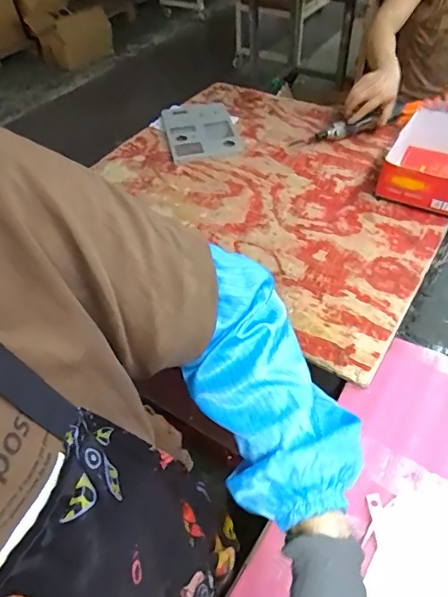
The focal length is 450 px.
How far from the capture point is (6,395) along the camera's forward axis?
0.21m

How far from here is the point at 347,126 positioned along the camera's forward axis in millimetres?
1186

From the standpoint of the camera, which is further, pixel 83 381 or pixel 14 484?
pixel 83 381

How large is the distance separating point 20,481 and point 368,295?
2.256 feet

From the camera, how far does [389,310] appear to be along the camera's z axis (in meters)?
0.77

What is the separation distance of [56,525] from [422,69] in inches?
74.93

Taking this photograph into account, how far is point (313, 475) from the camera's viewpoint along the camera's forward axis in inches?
11.73

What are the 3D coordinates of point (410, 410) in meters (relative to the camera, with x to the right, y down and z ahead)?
(0.274, 0.165, 0.667)

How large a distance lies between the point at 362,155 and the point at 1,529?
111.7 centimetres

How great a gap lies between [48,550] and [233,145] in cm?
110.7

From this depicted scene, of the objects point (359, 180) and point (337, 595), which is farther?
point (359, 180)

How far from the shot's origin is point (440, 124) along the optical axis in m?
1.07

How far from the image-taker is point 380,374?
2.322ft

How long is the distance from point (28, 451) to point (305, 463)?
0.565 ft

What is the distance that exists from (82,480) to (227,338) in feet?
0.48

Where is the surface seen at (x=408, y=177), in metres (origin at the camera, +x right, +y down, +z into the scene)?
(0.375, -0.246, 0.918)

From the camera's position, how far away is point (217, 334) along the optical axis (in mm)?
340

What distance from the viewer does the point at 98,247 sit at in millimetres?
257

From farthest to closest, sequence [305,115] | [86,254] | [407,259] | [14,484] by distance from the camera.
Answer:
1. [305,115]
2. [407,259]
3. [86,254]
4. [14,484]

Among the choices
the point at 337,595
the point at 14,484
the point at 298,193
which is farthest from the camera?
the point at 298,193

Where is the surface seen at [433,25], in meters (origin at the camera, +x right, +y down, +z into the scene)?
(0.727, -0.948, 1.569)

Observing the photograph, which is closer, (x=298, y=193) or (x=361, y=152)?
(x=298, y=193)

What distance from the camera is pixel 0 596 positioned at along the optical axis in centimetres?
20.3
